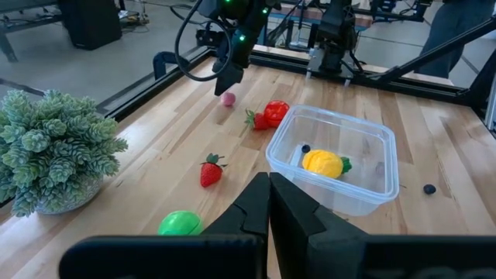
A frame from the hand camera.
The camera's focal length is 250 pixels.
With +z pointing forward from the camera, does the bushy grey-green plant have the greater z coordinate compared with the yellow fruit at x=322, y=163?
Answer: no
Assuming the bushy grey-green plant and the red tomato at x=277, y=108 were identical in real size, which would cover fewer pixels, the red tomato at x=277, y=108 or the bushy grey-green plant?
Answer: the red tomato
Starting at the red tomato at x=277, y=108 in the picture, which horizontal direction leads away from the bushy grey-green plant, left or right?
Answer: right
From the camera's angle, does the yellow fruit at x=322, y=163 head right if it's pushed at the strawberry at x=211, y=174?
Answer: no
